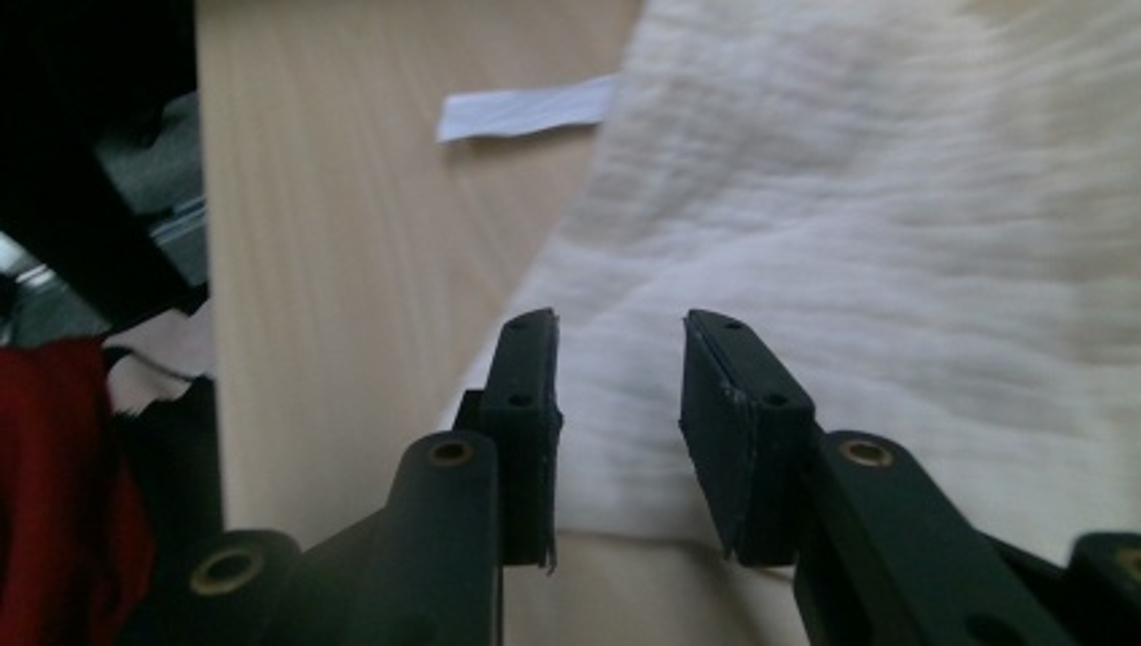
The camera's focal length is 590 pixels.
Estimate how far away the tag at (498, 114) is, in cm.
20.3
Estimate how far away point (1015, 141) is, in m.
0.154
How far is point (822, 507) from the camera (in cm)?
6.4
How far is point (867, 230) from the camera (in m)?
0.148
